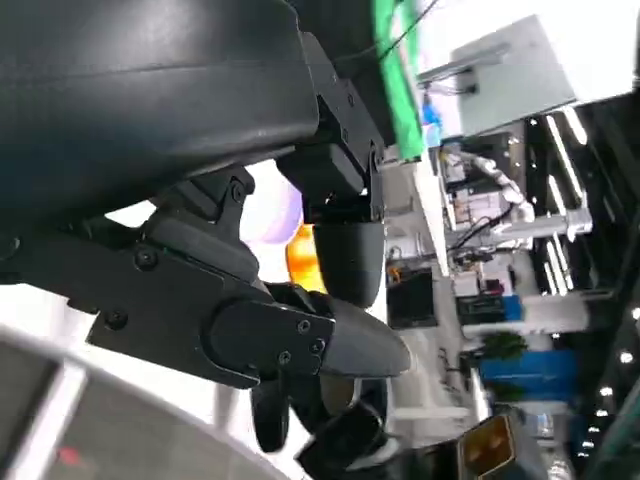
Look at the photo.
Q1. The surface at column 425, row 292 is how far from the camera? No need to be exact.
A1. about 9 feet

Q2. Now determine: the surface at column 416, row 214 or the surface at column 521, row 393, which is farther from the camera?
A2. the surface at column 521, row 393

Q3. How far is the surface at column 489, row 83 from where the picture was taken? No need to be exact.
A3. about 5 feet

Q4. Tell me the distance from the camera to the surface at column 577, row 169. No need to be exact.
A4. about 15 feet

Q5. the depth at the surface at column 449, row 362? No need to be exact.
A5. about 14 feet

